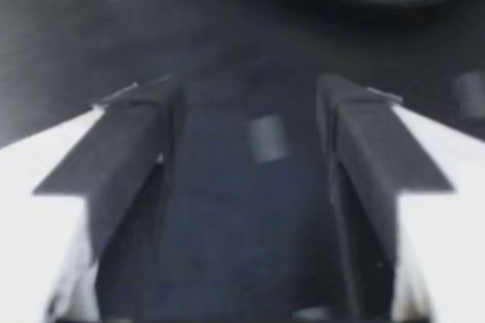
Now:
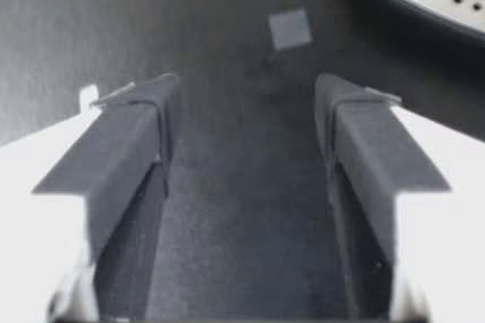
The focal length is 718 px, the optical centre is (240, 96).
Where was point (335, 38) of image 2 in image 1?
out of view
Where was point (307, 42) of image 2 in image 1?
out of view
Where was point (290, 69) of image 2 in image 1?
[126, 23]
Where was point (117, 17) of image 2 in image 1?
out of view
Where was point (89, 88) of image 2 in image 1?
out of view
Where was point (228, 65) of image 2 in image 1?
[61, 23]
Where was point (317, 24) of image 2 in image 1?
out of view
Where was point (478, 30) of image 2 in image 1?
out of view
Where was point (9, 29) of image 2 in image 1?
out of view
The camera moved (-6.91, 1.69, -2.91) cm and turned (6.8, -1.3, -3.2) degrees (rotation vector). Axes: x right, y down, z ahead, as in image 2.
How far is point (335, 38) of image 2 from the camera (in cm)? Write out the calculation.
Match in image 1: out of view, so can't triangulate
Depth ≈ 36.3 cm
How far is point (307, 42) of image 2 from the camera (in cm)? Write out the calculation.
Match in image 1: out of view, so can't triangulate
Depth ≈ 36.4 cm
